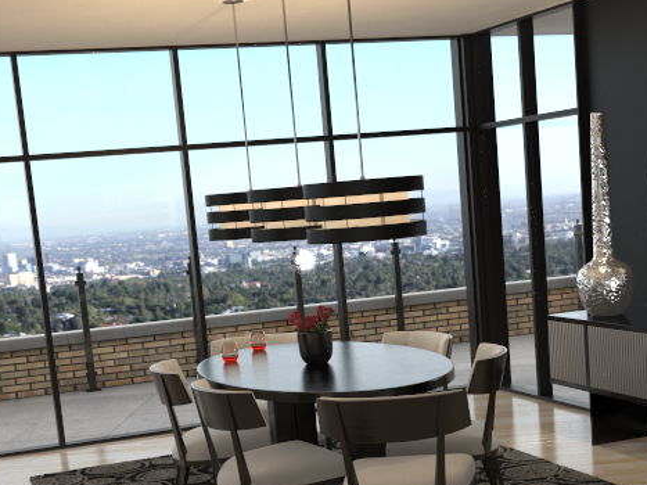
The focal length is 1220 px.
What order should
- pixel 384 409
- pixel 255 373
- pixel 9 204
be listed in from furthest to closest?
pixel 9 204 > pixel 255 373 > pixel 384 409

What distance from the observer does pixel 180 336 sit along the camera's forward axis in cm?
897

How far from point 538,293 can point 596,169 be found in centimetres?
173

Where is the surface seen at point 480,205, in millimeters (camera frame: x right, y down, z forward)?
(1218, -280, 9599)

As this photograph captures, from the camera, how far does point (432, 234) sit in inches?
378

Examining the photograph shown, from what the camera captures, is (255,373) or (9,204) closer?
(255,373)

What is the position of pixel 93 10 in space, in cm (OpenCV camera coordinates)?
(-128, -127, 711)

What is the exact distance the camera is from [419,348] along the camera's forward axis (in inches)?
276

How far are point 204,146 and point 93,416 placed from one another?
82.4 inches

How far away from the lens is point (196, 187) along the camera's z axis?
9000 millimetres

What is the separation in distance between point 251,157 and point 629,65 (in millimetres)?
2842

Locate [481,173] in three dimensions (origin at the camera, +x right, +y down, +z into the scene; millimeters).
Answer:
(1223, -523, 9580)

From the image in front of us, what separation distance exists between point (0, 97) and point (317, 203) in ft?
10.9

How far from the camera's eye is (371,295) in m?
9.44

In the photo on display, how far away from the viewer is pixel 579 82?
26.9 feet

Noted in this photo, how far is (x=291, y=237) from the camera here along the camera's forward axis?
6.10 m

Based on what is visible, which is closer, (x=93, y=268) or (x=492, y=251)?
(x=93, y=268)

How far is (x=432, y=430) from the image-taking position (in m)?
4.92

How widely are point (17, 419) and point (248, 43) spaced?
3.14m

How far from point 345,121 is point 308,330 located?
335cm

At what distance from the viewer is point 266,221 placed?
6149mm

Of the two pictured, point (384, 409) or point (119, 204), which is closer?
point (384, 409)

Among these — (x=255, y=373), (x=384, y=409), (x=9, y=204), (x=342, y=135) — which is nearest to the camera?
(x=384, y=409)
